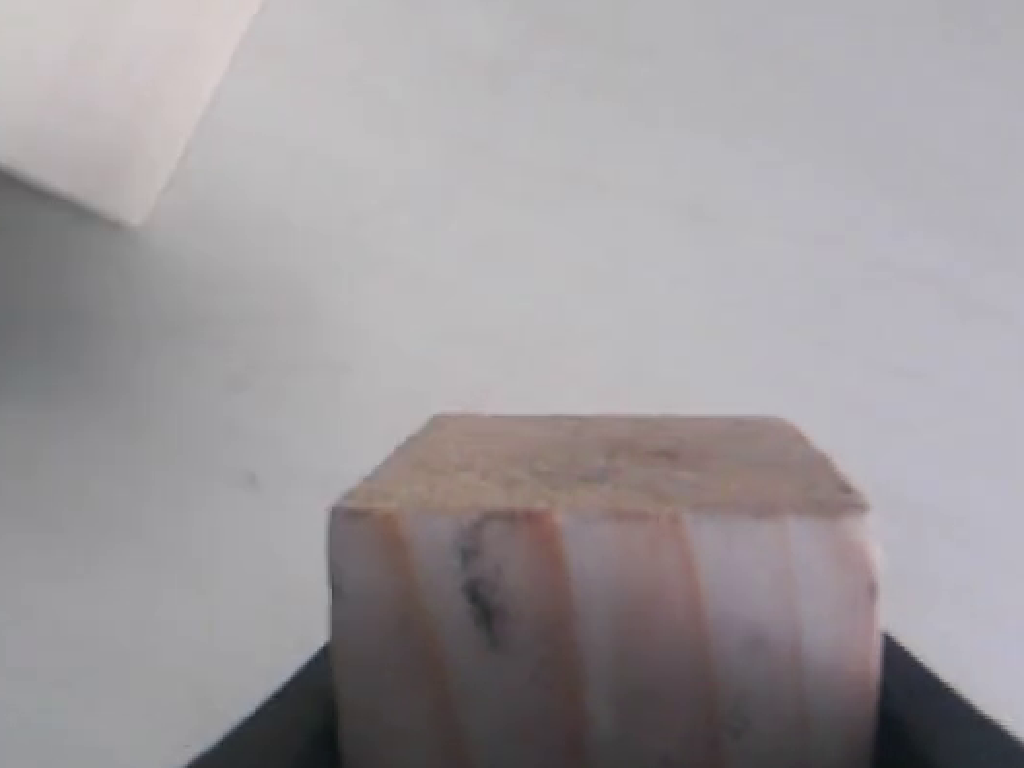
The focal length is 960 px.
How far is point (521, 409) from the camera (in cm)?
20.7
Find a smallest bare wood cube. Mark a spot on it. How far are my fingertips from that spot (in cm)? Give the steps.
Where the fingertips would meet: at (606, 680), depth: about 12.0 cm
Smallest bare wood cube: at (607, 642), depth: about 8.0 cm
Ahead = object depth - fingertip depth = 8.0 - 12.0 = -4.0 cm
Right of the fingertips: about 0.0 cm
Down from the fingertips: about -1.4 cm
Straight-line distance = sqrt(ahead^2 + right^2 + down^2) = sqrt((-4.0)^2 + 0.0^2 + (-1.4)^2) = 4.2 cm
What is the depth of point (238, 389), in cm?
20.0
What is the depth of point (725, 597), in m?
0.080
